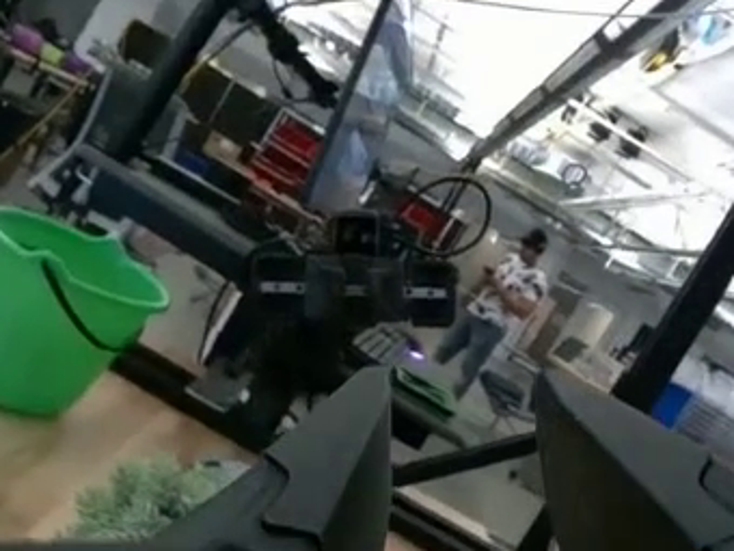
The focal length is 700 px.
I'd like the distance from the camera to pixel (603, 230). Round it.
approximately 506 centimeters
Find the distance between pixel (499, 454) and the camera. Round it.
approximately 80 centimeters
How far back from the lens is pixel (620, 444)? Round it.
approximately 8 centimeters
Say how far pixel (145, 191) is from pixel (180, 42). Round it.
approximately 26 centimeters
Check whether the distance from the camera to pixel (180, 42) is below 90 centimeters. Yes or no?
no
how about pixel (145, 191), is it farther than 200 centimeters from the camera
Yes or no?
no
